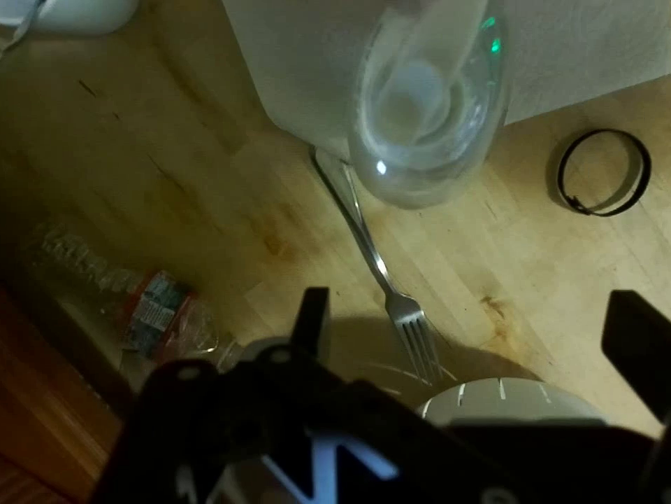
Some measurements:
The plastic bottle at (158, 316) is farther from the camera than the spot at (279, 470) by 30 cm.
